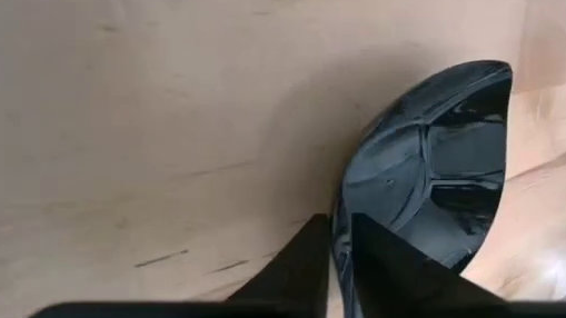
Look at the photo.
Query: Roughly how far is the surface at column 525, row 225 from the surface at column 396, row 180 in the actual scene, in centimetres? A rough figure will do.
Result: 16 centimetres
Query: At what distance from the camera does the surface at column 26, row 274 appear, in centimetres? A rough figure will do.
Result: 9 centimetres
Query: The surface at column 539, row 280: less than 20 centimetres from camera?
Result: no
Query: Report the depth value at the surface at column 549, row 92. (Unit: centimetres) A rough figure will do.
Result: 18 centimetres
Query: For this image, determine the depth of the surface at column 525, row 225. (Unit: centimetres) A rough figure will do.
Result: 21 centimetres
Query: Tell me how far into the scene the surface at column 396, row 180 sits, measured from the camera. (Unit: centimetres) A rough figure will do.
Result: 12 centimetres
